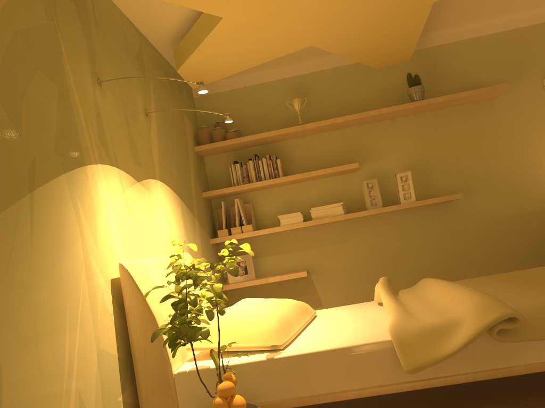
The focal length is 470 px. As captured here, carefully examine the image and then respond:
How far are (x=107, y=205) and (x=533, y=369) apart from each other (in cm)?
193

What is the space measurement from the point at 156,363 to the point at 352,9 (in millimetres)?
2257

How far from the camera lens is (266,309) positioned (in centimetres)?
234

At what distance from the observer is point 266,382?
1.97 metres

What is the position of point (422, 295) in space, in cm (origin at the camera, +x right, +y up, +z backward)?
(82, -50, -259)

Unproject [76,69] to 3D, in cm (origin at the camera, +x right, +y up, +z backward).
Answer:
(-88, 61, -213)

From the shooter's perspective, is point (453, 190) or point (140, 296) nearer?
point (140, 296)

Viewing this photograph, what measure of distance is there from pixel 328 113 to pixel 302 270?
4.63ft

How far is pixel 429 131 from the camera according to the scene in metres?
4.10

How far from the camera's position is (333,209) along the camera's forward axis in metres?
3.90

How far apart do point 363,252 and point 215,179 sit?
147 cm

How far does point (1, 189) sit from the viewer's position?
1.47 metres

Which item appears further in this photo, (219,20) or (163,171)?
(163,171)

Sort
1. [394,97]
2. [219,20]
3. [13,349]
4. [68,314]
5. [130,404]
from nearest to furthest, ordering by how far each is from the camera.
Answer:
[13,349] < [68,314] < [130,404] < [219,20] < [394,97]

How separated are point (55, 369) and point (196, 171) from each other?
99.4 inches

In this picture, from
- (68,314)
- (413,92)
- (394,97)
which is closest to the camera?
(68,314)

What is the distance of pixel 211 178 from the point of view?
4.30 metres

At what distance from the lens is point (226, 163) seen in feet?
14.1

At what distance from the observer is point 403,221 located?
4085mm

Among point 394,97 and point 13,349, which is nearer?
point 13,349

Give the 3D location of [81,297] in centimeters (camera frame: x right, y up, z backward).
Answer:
(-73, -36, -181)

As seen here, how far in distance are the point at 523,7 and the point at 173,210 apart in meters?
3.31

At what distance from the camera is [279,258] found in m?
4.19
